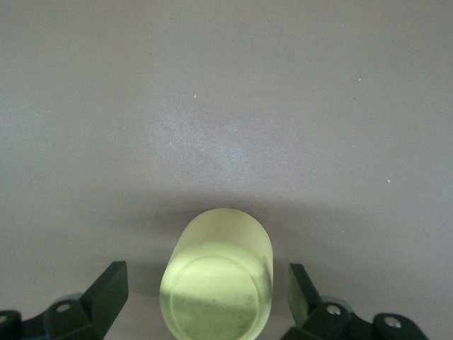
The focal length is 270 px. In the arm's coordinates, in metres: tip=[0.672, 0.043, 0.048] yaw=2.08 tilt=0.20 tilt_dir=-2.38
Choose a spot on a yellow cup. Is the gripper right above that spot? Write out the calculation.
Yellow cup: at (216, 285)
Spot straight below the gripper: (210, 270)
Gap right in the picture: about 0.007 m
Gap up in the picture: about 0.002 m
Picture right, in the arm's axes = (cos(yaw), sin(yaw)) = (cos(2.08), sin(2.08)) = (-0.487, 0.873)
Picture up, in the arm's axes = (-sin(yaw), cos(yaw)) = (-0.873, -0.487)
Move = gap right * picture right + gap up * picture up = 0.007 * (-0.487, 0.873) + 0.002 * (-0.873, -0.487) = (-0.005, 0.005) m
New position = tip + move = (0.672, 0.043) + (-0.005, 0.005) = (0.667, 0.048) m
Distance to move = sqrt((-0.005)^2 + 0.005^2) = 0.007 m
Lined up (within 0.02 m)? 0.007 < 0.02, so yes
